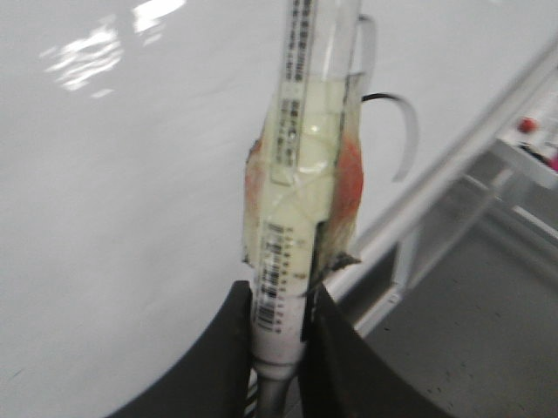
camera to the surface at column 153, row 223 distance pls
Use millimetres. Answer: Approximately 188 millimetres
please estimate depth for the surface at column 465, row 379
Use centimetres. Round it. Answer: Approximately 93 centimetres
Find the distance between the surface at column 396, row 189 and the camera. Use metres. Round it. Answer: Approximately 0.25 metres
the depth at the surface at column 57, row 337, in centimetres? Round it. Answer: Approximately 18 centimetres
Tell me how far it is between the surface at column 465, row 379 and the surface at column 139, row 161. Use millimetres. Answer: Approximately 968 millimetres
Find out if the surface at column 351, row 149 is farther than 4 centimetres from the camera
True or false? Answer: True
